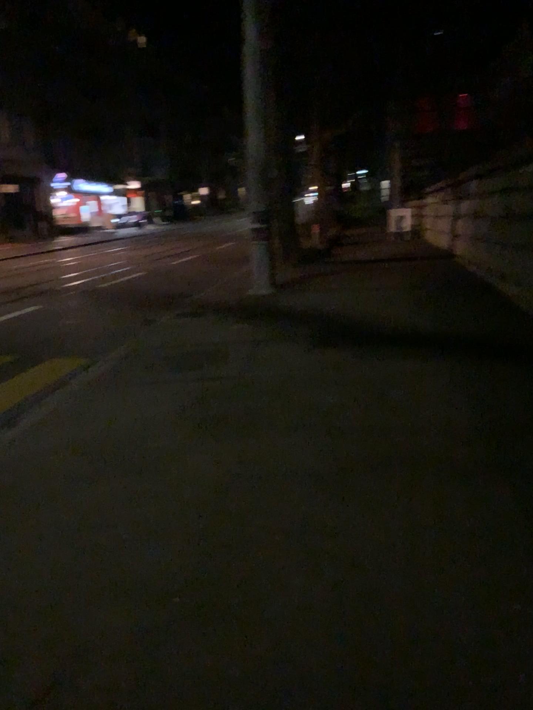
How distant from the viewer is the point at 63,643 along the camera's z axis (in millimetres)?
2273

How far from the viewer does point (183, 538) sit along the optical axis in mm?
3006

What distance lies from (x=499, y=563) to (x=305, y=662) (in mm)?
1041

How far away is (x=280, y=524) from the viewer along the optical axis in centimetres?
306

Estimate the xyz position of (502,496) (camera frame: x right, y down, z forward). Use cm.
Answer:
(128, 80, 318)

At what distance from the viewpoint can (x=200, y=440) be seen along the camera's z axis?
170 inches

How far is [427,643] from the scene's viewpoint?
2.15 meters

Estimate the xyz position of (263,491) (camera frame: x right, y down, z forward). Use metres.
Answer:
(-0.01, 0.84, 3.45)

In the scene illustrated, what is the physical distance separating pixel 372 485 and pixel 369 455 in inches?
17.1

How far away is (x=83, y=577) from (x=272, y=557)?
879 mm

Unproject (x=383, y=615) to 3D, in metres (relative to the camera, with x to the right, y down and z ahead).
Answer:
(0.46, 1.05, 2.31)

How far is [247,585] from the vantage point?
8.43 ft

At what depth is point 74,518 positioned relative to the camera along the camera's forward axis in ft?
10.9

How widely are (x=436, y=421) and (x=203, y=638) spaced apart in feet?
8.52

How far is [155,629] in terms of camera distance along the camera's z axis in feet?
7.62

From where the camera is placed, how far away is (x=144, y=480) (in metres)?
3.75
